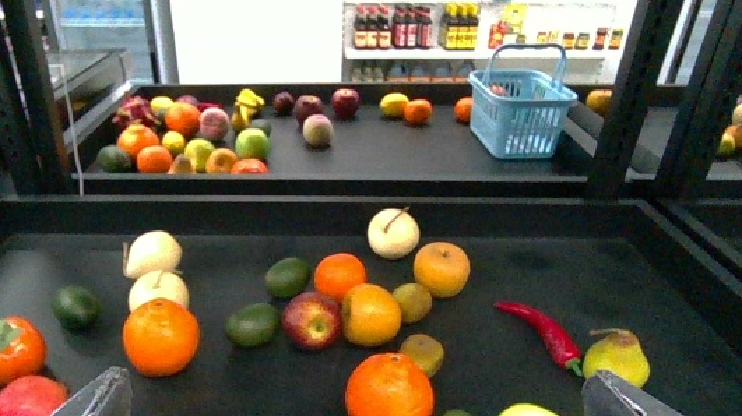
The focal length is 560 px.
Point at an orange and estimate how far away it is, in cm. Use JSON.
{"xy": [389, 394], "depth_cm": 59.0}
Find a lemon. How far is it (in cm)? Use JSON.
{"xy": [393, 105], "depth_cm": 167.5}
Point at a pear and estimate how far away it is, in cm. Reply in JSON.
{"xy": [619, 355], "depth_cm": 66.8}
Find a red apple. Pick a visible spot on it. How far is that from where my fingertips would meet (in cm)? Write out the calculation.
Where the fingertips would meet: at (350, 390), depth ≈ 10.0 cm
Red apple: at (312, 314), depth ≈ 73.2 cm
Forward = object depth − fingertip depth = 73.2 − 10.0 = 63.2 cm
Right of the fingertips ≈ -0.1 cm
Down from the fingertips ≈ 4.3 cm
Distance = √(forward² + right² + down²) = √(63.2² + (-0.1)² + 4.3²) = 63.3 cm
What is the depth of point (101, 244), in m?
1.018
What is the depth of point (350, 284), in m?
0.816
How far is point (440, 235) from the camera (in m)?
1.045
